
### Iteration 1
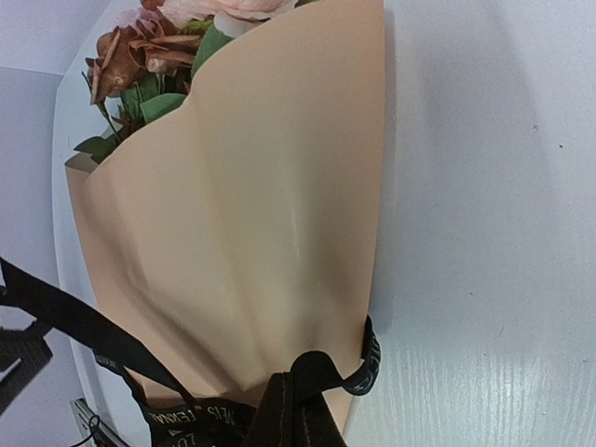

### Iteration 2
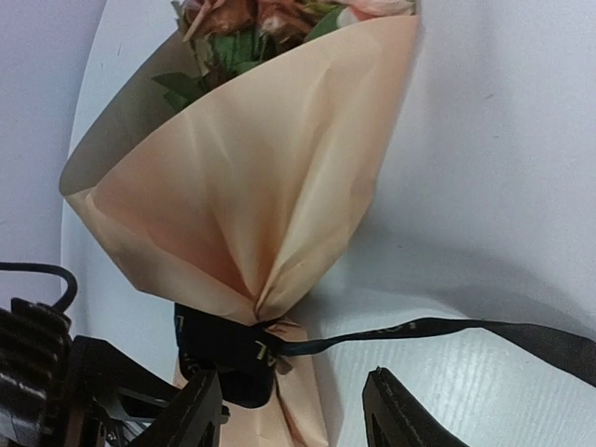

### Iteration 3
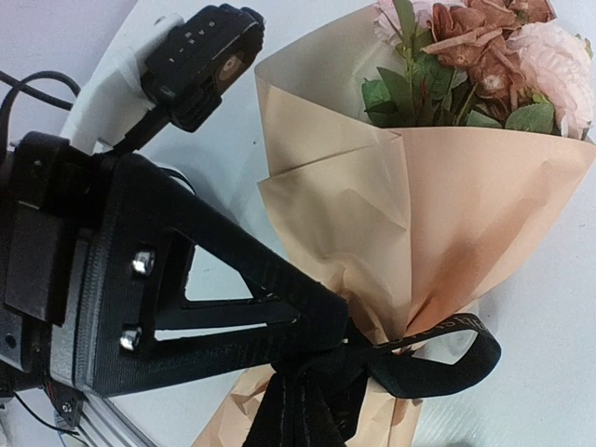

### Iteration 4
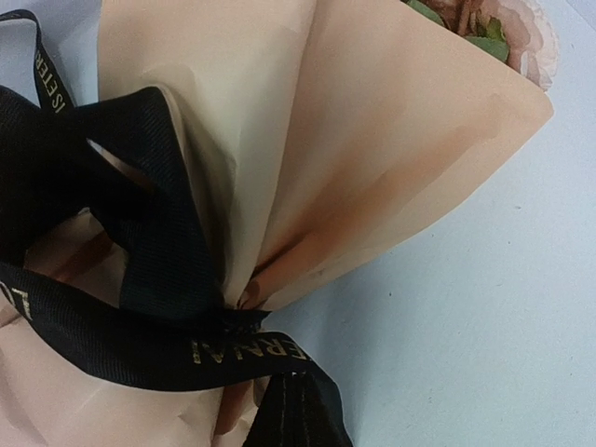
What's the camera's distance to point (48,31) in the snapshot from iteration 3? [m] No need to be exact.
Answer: 0.31m
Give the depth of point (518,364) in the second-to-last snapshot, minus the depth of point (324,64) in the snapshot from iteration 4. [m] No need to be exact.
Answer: 0.08m
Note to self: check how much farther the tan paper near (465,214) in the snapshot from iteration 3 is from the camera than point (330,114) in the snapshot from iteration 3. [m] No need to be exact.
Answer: 0.03m
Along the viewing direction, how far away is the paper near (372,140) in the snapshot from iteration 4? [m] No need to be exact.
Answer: 0.12m
